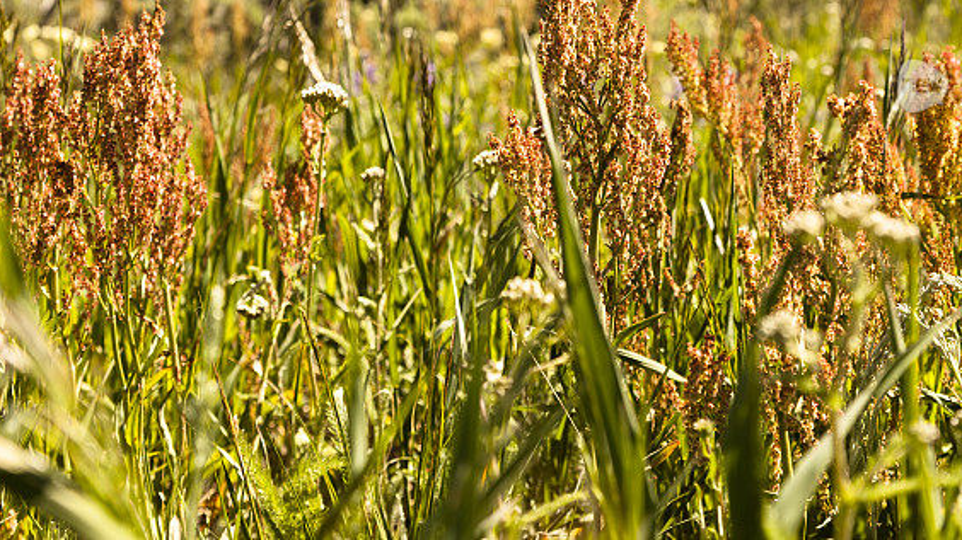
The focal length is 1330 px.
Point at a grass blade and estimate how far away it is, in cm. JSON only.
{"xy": [845, 423], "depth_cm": 72.6}
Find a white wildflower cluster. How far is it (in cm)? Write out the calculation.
Position in the image: (870, 220)
Opposite edges: (822, 200), (918, 242)
Apparent size = √((918 - 822)² + (242 - 200)²) = 105 px
Physical size ≈ 6.2 cm
Depth = focal length · physical size / apparent size = 1330 · 6.2 / 105 = 78.5 cm
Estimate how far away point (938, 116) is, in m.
1.094
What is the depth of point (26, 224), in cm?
111.5
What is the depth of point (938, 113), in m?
1.096
